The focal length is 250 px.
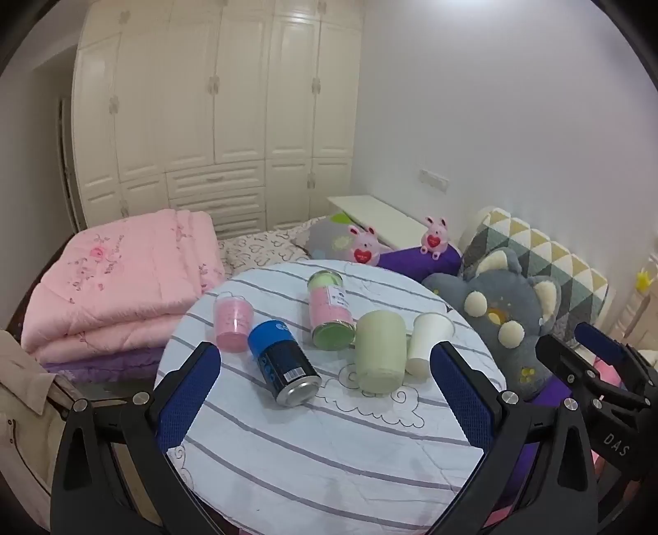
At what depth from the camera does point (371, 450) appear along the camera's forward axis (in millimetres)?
245

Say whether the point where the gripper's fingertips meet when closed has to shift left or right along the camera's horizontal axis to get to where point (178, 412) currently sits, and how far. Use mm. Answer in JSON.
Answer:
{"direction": "left", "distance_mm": 50}

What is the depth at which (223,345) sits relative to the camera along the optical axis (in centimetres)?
34.4

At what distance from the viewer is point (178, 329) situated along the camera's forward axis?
38.5 cm

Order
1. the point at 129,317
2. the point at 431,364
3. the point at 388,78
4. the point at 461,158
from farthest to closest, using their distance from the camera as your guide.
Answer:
the point at 388,78 → the point at 461,158 → the point at 129,317 → the point at 431,364

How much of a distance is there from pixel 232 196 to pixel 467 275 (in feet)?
5.617

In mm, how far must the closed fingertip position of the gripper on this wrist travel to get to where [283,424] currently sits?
215

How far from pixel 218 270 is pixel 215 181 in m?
1.061

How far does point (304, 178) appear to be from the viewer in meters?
2.029

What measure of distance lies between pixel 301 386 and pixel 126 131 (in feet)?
6.591

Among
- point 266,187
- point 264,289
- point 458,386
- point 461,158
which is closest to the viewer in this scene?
point 458,386

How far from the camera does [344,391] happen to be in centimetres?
32.0

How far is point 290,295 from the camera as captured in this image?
1.600 feet

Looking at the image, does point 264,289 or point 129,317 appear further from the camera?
point 129,317

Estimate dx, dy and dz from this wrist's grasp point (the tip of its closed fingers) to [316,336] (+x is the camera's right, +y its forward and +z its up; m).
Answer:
(-0.010, 0.232, -0.061)

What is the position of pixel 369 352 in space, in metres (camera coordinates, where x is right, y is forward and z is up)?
(0.059, 0.318, -0.106)

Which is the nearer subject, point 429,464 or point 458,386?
point 458,386

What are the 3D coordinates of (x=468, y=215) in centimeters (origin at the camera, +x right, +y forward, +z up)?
(77.4, 117.7, 29.9)

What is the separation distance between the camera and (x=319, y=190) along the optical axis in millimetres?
2139

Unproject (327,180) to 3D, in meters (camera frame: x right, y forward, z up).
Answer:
(0.029, 2.122, 0.793)

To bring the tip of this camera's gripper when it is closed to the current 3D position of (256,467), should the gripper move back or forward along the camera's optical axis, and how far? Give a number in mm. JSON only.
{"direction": "forward", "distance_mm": 85}

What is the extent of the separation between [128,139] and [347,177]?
1.889 meters

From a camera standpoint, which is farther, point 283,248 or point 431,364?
point 283,248

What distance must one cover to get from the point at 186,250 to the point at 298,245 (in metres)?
0.695

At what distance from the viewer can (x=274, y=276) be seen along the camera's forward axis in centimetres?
53.4

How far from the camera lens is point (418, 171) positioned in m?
1.447

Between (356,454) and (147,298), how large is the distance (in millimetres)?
773
